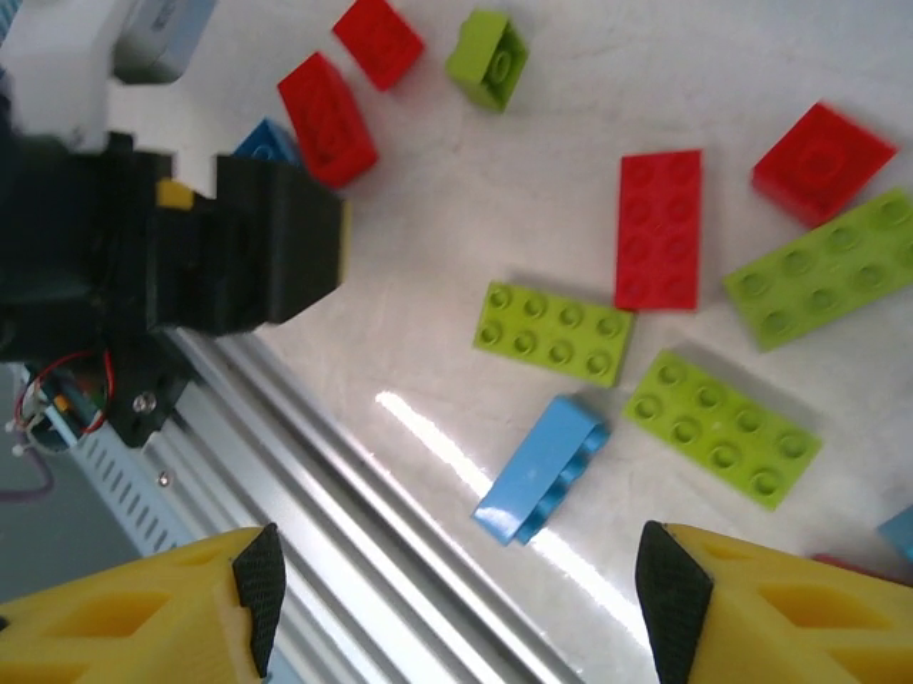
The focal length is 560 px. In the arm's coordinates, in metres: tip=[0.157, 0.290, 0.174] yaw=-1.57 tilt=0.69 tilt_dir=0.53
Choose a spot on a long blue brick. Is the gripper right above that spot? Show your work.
Long blue brick: at (552, 456)
Going straight down, the gripper lands at: (604, 464)
Gap right in the image ≈ -0.015 m
Gap up in the image ≈ 0.005 m
Image right, in the arm's axes = (cos(yaw), sin(yaw)) = (cos(-1.57), sin(-1.57)) = (0.001, -1.000)
Image up, in the arm's axes = (-sin(yaw), cos(yaw)) = (1.000, 0.001)
Move = gap right * image right + gap up * image up = -0.015 * (0.001, -1.000) + 0.005 * (1.000, 0.001) = (0.005, 0.015) m
Goal = tip + move = (0.157, 0.290) + (0.005, 0.015) = (0.162, 0.305) m
Distance to move = sqrt(0.005^2 + 0.015^2) = 0.016 m
Lined up (within 0.02 m)? 0.016 < 0.02, so yes
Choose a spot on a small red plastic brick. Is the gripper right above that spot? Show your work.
Small red plastic brick: at (822, 163)
Going straight down, the gripper lands at: (604, 464)
Gap right in the image ≈ 0.085 m
Gap up in the image ≈ 0.110 m
Image right, in the arm's axes = (cos(yaw), sin(yaw)) = (cos(-1.57), sin(-1.57)) = (0.001, -1.000)
Image up, in the arm's axes = (-sin(yaw), cos(yaw)) = (1.000, 0.001)
Move = gap right * image right + gap up * image up = 0.085 * (0.001, -1.000) + 0.110 * (1.000, 0.001) = (0.110, -0.085) m
Goal = tip + move = (0.157, 0.290) + (0.110, -0.085) = (0.267, 0.205) m
Distance to move = sqrt(0.110^2 + (-0.085)^2) = 0.139 m
Lined up (within 0.02 m)? 0.139 >= 0.02, so no
